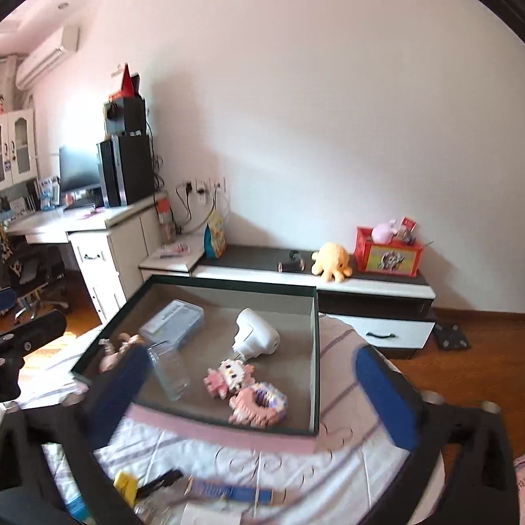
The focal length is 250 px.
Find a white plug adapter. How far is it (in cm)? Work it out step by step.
Pixel: (255, 333)
Opposite edges: (238, 328), (269, 354)
Apparent span = sqrt((269 - 238)^2 + (354 - 328)^2) = 40 px
Actual span: about 5.3 cm
Distance = focal length * actual span / apparent span = 250 * 5.3 / 40 = 33.1 cm
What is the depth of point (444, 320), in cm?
131.0
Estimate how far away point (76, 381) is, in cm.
22.5
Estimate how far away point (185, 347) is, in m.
0.337
